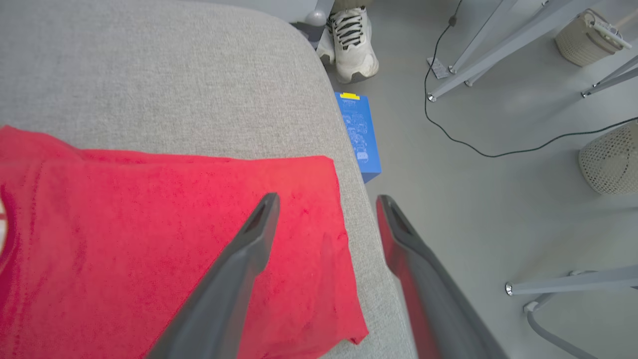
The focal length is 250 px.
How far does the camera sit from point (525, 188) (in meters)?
1.064

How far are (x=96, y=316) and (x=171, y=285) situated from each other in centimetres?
4.4

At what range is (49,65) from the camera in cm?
18.6

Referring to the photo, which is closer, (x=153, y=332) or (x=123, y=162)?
(x=153, y=332)

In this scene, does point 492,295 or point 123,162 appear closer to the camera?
point 123,162

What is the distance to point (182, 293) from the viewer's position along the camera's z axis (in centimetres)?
16.5

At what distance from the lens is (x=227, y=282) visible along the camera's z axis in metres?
0.068

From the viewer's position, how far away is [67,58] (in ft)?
0.632

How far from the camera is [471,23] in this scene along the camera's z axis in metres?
1.255

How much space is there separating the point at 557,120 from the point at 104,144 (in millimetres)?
1820

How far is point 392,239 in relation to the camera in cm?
8.4

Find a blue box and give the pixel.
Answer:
(361, 134)

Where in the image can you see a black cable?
[496, 156]

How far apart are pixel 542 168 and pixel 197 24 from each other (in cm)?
150.8

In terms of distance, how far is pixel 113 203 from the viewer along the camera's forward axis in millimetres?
169

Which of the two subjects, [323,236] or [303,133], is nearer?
[323,236]

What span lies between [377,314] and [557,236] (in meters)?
1.210

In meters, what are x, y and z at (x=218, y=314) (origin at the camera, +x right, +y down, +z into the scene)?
(-0.025, 0.034, 0.061)

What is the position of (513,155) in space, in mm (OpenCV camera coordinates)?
(919, -104, 1131)
